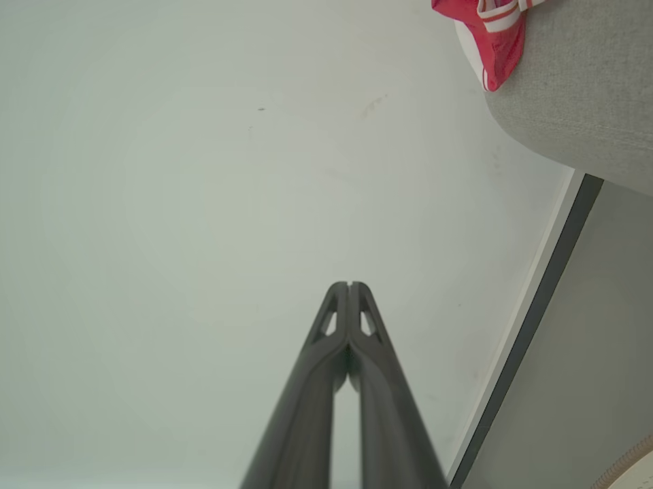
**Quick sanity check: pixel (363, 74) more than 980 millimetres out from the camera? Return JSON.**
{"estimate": false}

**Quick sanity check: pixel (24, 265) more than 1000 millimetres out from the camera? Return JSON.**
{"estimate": false}

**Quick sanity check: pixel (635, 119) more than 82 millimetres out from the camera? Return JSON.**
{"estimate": true}

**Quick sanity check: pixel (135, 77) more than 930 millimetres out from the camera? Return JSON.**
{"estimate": false}

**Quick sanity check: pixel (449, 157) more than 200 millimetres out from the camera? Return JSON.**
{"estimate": true}

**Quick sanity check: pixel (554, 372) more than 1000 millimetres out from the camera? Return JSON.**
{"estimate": false}

